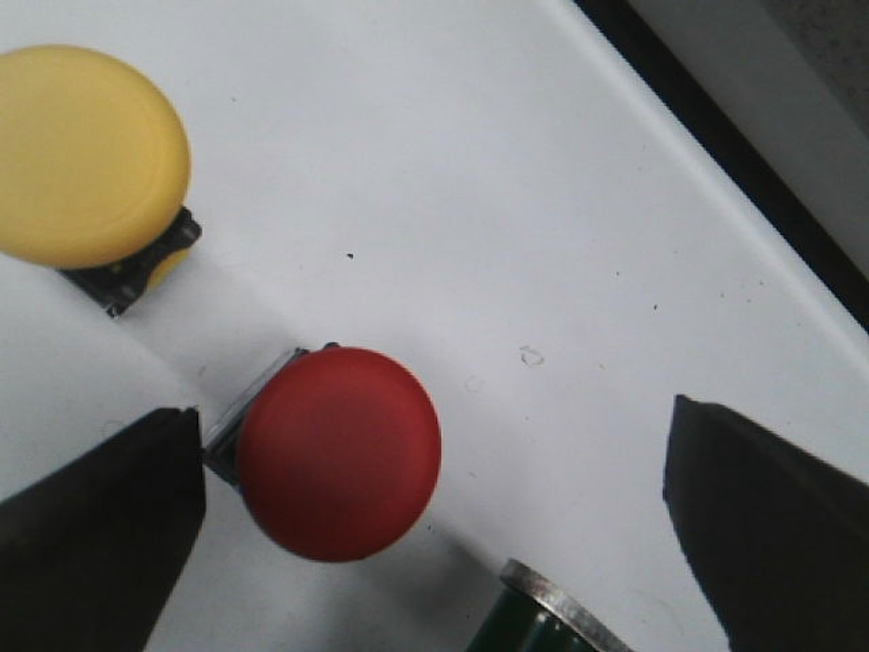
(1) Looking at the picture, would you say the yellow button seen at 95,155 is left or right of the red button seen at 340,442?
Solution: Left.
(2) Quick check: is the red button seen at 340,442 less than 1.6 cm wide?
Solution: No.
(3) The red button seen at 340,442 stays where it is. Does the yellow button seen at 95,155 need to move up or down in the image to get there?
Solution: Down.
